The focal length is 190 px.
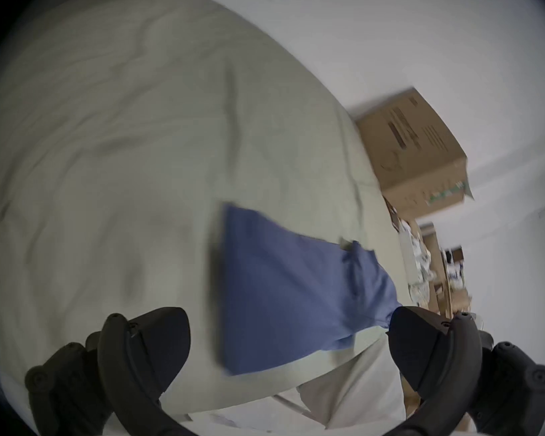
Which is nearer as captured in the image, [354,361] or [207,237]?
[207,237]

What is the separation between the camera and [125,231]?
0.128 m

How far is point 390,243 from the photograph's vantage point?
2.153 feet

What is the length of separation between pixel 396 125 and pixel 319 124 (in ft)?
2.335

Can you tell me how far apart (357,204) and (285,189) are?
0.302 meters

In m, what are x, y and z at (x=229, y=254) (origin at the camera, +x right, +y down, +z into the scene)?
(-0.043, 0.036, 0.187)

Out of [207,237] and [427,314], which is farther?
[207,237]

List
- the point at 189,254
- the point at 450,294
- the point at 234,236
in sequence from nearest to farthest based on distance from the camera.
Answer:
the point at 189,254, the point at 234,236, the point at 450,294

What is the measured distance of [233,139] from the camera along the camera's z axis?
250mm

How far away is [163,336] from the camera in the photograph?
2.26 inches

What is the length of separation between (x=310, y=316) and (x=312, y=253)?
0.288ft

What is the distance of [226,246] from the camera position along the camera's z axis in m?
0.190

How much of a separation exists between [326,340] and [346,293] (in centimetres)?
9.9

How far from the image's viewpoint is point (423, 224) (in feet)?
7.210

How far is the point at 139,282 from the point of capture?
123mm

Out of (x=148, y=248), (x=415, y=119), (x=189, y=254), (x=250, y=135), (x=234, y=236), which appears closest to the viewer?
(x=148, y=248)

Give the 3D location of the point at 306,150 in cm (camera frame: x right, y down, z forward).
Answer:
(7.2, -14.8, 39.1)

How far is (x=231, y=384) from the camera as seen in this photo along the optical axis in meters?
0.133

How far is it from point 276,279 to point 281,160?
0.199 m

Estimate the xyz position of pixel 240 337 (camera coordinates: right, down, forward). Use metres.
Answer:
(-0.033, 0.112, 0.155)

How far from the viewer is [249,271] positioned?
0.621 feet

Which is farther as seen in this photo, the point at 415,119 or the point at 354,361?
the point at 415,119
